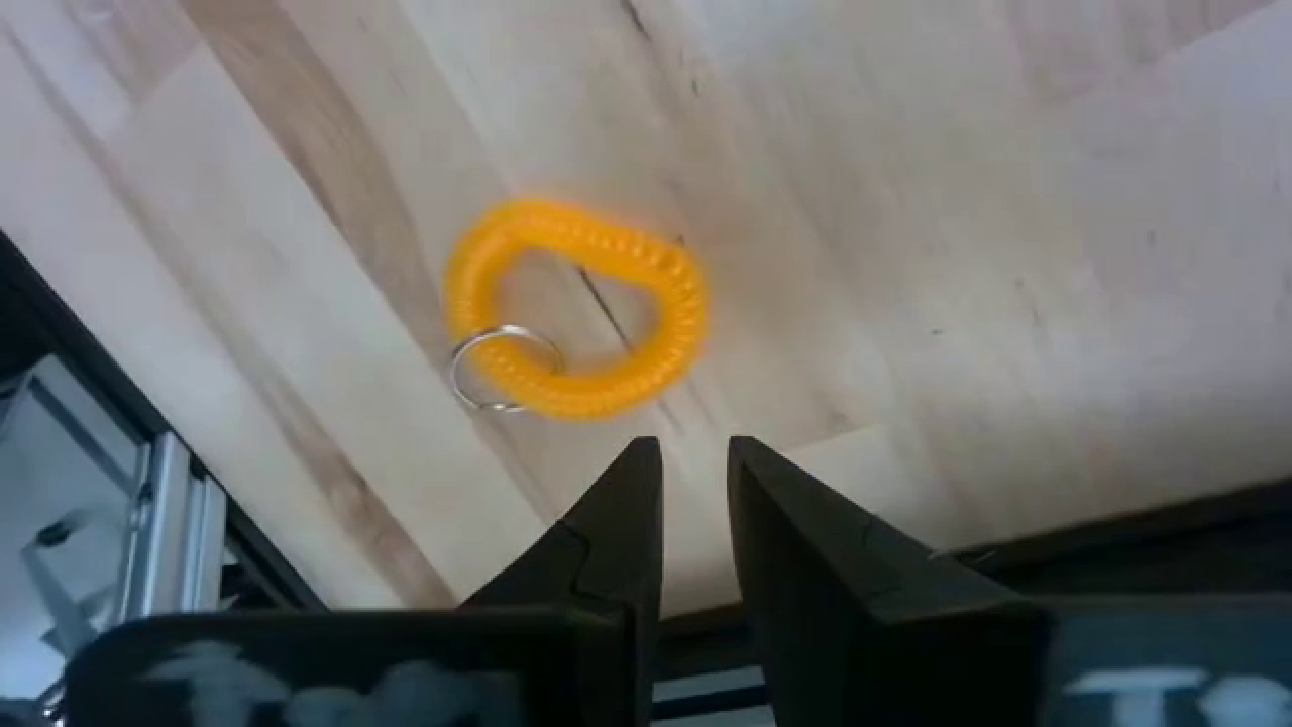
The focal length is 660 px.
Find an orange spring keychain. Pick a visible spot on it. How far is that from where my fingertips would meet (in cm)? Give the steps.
Where the fingertips would meet: at (707, 470), depth ~ 10.9 cm
Orange spring keychain: at (527, 225), depth ~ 13.6 cm
Forward = object depth - fingertip depth = 13.6 - 10.9 = 2.7 cm
Right of the fingertips ~ -3.4 cm
Down from the fingertips ~ -4.6 cm
Distance = sqrt(forward**2 + right**2 + down**2) = sqrt(2.7**2 + (-3.4)**2 + (-4.6)**2) = 6.3 cm
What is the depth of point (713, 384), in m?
0.145
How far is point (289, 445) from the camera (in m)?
0.191
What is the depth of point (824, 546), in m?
0.069
